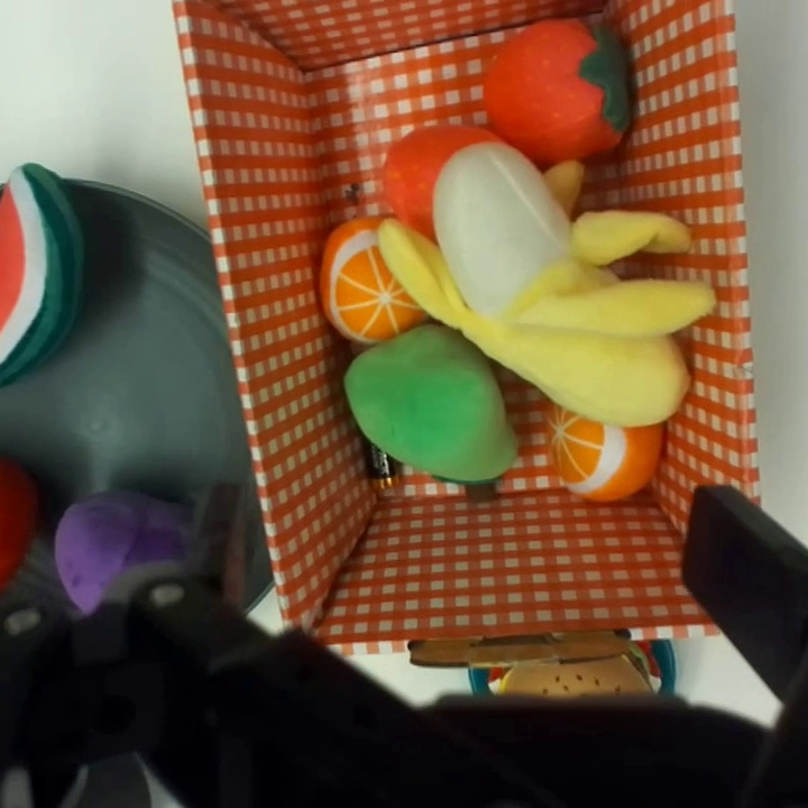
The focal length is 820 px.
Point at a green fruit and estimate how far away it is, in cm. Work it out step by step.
Pixel: (431, 405)
Endpoints: (398, 336), (463, 485)
Size in pixels = sqrt((463 - 398)^2 + (485 - 336)^2) = 163 px
Real size: about 6.9 cm
Depth = focal length * real size / size in pixels = 820 * 6.9 / 163 = 34.7 cm
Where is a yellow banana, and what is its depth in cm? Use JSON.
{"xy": [578, 321], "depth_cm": 28.3}
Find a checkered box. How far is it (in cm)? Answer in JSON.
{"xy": [292, 370], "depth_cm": 35.0}
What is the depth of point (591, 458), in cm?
33.8
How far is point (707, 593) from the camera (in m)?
0.15
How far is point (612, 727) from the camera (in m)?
0.09
